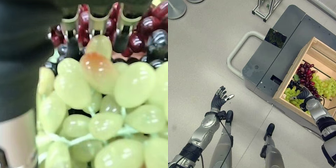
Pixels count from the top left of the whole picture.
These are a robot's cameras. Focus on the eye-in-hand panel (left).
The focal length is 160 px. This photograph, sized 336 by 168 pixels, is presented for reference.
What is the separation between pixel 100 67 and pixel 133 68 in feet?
0.07

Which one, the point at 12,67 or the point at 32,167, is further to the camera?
the point at 32,167

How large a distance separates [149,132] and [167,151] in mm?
17

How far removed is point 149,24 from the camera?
0.21 m

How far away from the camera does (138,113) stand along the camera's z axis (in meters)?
0.11

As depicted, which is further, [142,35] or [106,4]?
[142,35]

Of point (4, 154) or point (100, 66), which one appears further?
point (100, 66)

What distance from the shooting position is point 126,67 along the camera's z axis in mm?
119

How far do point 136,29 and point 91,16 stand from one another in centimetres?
10.3

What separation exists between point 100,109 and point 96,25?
0.07 meters

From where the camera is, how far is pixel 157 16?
213 mm

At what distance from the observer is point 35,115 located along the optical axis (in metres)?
0.07

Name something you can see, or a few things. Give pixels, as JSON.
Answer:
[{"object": "green grapes", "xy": [132, 117]}]

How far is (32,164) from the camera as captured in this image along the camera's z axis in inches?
3.06

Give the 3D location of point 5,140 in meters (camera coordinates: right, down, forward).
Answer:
(-0.031, 0.022, 0.062)

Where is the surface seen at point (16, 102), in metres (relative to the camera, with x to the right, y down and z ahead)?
(-0.024, 0.007, 0.057)

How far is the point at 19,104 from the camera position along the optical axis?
0.06m

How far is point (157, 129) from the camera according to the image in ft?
0.33
